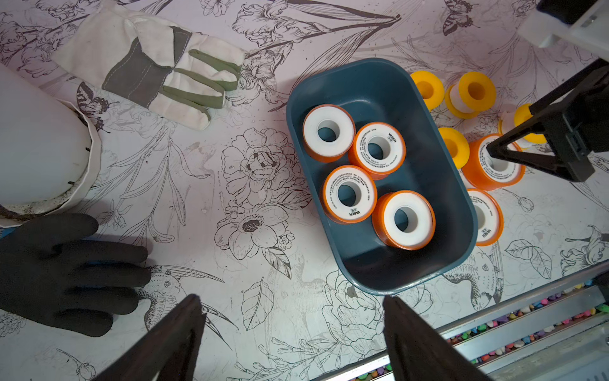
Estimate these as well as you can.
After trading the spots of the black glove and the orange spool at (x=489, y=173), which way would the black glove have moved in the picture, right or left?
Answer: right
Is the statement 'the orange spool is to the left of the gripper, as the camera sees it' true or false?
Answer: false
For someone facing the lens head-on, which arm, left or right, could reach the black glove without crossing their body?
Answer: right
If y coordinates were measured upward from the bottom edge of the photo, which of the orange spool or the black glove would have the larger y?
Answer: the orange spool
